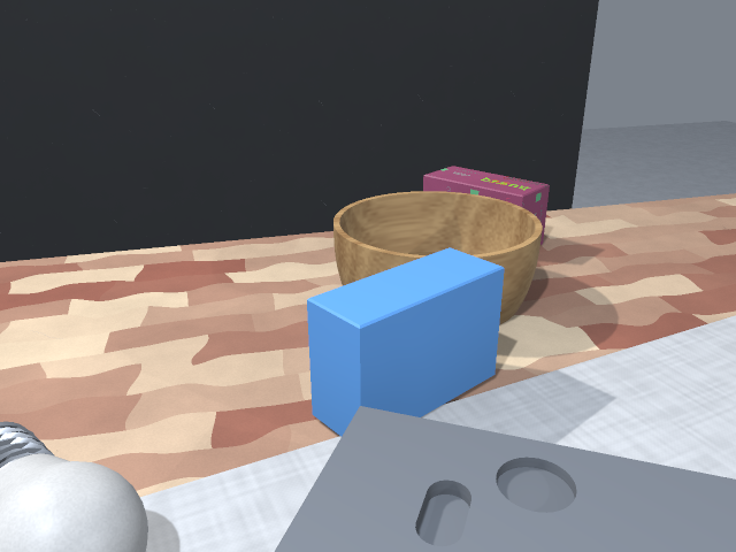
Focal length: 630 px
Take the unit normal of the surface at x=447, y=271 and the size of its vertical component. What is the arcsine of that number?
Roughly 90°
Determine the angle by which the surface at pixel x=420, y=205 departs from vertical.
Roughly 1°
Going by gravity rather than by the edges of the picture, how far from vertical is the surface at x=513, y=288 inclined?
Roughly 8°
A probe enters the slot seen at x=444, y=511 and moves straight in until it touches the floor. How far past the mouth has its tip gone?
Roughly 5 mm
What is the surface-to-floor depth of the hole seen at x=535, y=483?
Roughly 4 mm
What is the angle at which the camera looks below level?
Roughly 24°
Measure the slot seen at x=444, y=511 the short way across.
Roughly 12 mm
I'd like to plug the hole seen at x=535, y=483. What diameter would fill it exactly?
Roughly 22 mm
